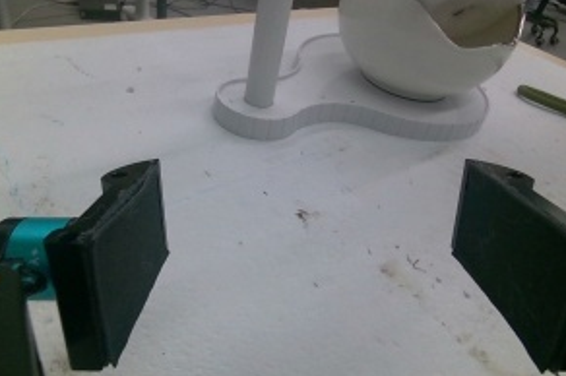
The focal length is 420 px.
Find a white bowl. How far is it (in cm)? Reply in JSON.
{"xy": [423, 64], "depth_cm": 29.3}
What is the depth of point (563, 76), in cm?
50.6
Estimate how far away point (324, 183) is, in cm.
25.1
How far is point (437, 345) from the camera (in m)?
0.176
